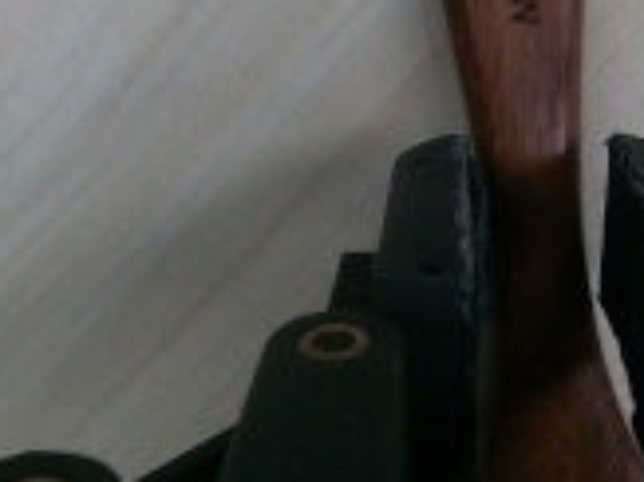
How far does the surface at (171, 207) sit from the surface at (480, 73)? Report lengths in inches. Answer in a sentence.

The segment joining the surface at (480, 73) and the surface at (171, 207) has a length of 2.0 in.

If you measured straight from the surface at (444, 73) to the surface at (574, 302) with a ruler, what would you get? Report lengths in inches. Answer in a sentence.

The vector from the surface at (444, 73) to the surface at (574, 302) has a length of 1.5 in.

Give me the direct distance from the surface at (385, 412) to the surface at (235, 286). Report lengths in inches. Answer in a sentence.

distance from the surface at (385, 412) to the surface at (235, 286) is roughly 2.4 in

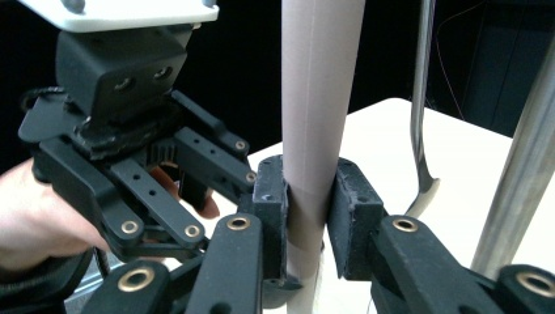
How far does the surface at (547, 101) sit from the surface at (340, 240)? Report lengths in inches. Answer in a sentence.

The segment joining the surface at (340, 240) and the surface at (547, 101) has a length of 4.3 in.

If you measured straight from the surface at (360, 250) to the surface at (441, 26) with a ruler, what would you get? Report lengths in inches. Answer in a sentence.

The vector from the surface at (360, 250) to the surface at (441, 26) has a length of 61.1 in.

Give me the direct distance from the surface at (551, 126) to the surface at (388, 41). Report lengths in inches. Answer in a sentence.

distance from the surface at (551, 126) to the surface at (388, 41) is roughly 54.5 in

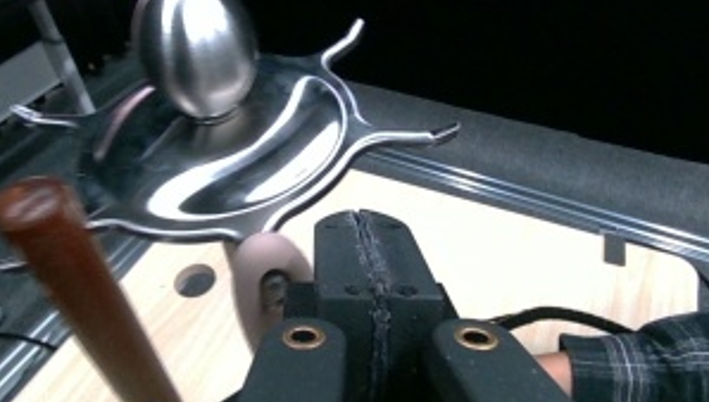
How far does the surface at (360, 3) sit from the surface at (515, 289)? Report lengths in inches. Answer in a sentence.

The segment joining the surface at (515, 289) and the surface at (360, 3) has a length of 49.1 in.

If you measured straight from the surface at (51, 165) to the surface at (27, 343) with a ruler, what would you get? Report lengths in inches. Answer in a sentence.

The vector from the surface at (51, 165) to the surface at (27, 343) has a length of 30.1 in.

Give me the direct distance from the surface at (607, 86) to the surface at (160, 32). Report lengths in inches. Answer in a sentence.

distance from the surface at (607, 86) to the surface at (160, 32) is roughly 61.0 in

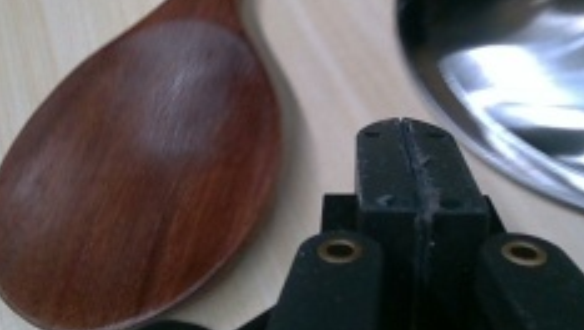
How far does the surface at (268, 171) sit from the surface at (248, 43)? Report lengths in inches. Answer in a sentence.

The segment joining the surface at (248, 43) and the surface at (268, 171) has a length of 1.7 in.

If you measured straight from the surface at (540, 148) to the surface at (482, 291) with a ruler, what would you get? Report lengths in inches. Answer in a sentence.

The vector from the surface at (540, 148) to the surface at (482, 291) has a length of 3.5 in.

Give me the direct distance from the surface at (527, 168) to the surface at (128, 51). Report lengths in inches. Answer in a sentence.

distance from the surface at (527, 168) to the surface at (128, 51) is roughly 4.7 in

